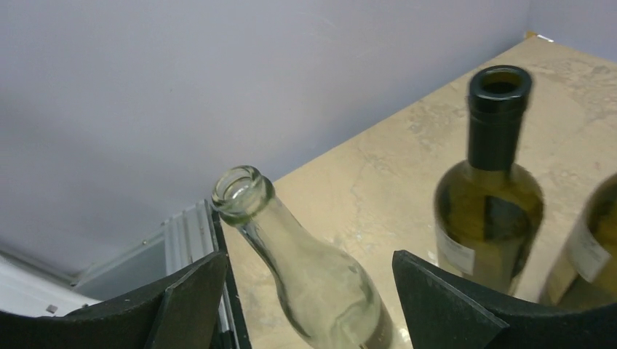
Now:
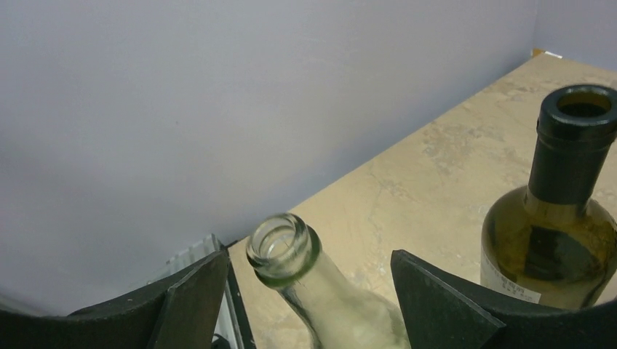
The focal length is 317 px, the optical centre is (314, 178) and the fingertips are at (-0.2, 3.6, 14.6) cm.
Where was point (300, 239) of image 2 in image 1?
[253, 183]
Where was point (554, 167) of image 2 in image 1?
[482, 138]
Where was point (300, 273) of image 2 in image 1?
[255, 212]
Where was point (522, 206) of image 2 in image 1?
[463, 174]
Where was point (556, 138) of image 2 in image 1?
[480, 112]
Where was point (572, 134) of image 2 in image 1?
[490, 108]
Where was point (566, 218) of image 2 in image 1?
[496, 183]
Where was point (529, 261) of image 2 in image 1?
[469, 223]
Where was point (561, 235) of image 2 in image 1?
[493, 199]
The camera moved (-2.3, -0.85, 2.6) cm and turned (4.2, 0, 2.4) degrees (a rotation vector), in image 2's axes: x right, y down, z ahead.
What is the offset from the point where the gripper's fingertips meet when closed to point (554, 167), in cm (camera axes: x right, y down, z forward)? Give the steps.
In image 1: (482, 138)
Lens distortion: small
With the camera's turn undone = (482, 138) rotated by (-4.2, 0, -2.4) degrees = (479, 154)
Parallax in x = 479 - 554 = -75 px
Pixels from centre = 479 - 314 = 165 px
Depth = (focal length * move right - pixels from centre * move ahead) / parallax = (317 * (-2.3) - 165 * 2.6) / (-75) = (-729.1 - 429) / (-75) = -1158.1 / (-75) = 15.4 cm
Right of the camera: about 11.8 cm
Down from the camera: about -0.5 cm
From the fingertips = (right, down, depth) - fingertips = (11.8, -0.5, 15.4) - (-0.2, 3.6, 14.6) = (12.0, -4.1, 0.8) cm
Between the fingers? no
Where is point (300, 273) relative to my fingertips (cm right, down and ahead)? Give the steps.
In image 1: (255, 212)
Lens distortion: small
With the camera's turn undone = (255, 212) rotated by (-4.2, 0, -2.4) degrees = (256, 238)
Parallax in x = 256 - 300 = -44 px
Pixels from centre = 256 - 314 = -58 px
Depth = (focal length * move right - pixels from centre * move ahead) / parallax = (317 * (-2.3) - (-58) * 2.6) / (-44) = (-729.1 - (-150.8)) / (-44) = -578.3 / (-44) = 13.1 cm
Right of the camera = (x - centre x) * depth / focal length = (300 - 314) * 13.1 / 317 = -0.6 cm
Down from the camera = (y - centre y) * depth / focal length = (273 - 178) * 13.1 / 317 = 3.9 cm
From the fingertips = (right, down, depth) - fingertips = (-0.6, 3.9, 13.1) - (-0.2, 3.6, 14.6) = (-0.4, 0.3, -1.5) cm
Between the fingers? yes
